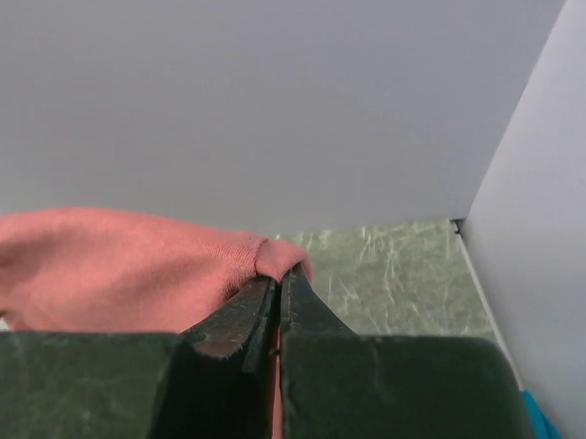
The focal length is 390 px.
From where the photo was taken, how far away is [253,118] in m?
0.540

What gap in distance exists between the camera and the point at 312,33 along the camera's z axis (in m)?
0.453

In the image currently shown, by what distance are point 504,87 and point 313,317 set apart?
22.08 inches

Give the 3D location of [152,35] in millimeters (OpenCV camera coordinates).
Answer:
(-161, -211, 442)

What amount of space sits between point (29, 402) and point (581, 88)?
546mm

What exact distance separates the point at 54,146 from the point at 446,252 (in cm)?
65.5

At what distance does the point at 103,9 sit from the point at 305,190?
378mm

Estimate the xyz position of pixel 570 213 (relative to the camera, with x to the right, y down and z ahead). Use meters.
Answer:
(0.331, -0.007, 0.457)

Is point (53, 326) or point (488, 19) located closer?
point (53, 326)

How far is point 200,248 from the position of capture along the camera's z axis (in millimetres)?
138

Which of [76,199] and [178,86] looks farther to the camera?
[76,199]

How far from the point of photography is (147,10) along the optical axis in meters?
0.421

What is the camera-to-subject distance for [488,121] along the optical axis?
1.866 ft

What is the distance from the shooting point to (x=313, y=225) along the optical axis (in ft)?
2.408

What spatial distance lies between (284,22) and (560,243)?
16.97 inches

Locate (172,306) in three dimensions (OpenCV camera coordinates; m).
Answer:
(-0.047, 0.034, 0.152)

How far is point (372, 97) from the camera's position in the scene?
0.526 metres

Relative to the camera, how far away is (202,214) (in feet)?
2.265

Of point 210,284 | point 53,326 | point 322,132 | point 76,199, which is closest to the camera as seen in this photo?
point 210,284

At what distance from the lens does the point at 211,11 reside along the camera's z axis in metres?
0.426

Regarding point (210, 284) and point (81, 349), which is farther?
point (210, 284)

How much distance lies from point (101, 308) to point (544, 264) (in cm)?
54.6

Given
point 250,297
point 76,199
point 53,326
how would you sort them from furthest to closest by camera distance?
point 76,199, point 53,326, point 250,297
